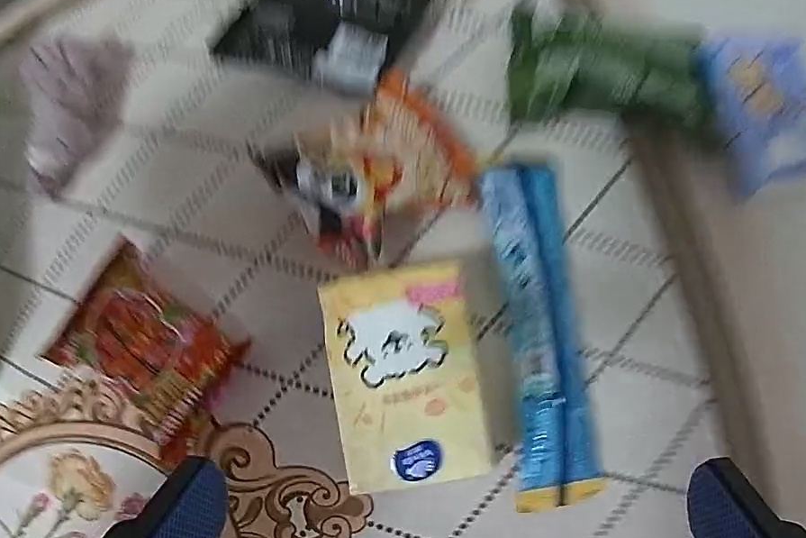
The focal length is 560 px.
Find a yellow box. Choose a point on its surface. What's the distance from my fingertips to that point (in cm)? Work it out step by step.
Where the fingertips would meet: pixel (459, 455), depth ≈ 12.9 cm
Yellow box: pixel (412, 377), depth ≈ 22.6 cm
Forward = object depth - fingertip depth = 22.6 - 12.9 = 9.7 cm
Right of the fingertips ≈ -1.9 cm
Down from the fingertips ≈ -0.6 cm
Distance = √(forward² + right² + down²) = √(9.7² + (-1.9)² + (-0.6)²) = 9.9 cm
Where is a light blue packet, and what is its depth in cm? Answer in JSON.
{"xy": [772, 111], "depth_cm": 25.5}
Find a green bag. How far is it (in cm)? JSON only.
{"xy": [605, 75], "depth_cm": 24.7}
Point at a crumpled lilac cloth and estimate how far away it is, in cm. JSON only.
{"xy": [74, 111], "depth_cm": 29.6}
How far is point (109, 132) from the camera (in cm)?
29.3
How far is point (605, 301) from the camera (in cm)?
27.1
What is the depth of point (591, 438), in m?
0.258
